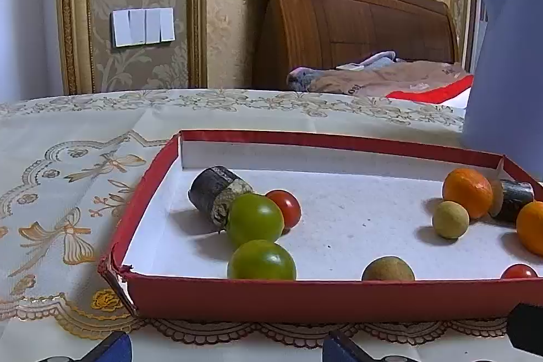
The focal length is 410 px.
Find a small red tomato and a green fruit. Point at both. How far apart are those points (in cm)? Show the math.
Small red tomato: pixel (285, 199), depth: about 25.7 cm
Green fruit: pixel (257, 259), depth: about 19.5 cm
Difference across the image: about 4.1 cm
Depth difference = 25.7 - 19.5 = 6.2 cm
Straight-line distance = sqrt(difference across the image^2 + depth difference^2) = sqrt(4.1^2 + 6.2^2) = 7.4 cm
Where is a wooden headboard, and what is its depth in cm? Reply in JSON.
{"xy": [328, 16], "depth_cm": 123.3}
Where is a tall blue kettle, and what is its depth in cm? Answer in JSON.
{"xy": [523, 105], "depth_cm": 35.6}
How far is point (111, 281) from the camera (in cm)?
18.0
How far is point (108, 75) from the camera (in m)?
0.878
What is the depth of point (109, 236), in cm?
26.1
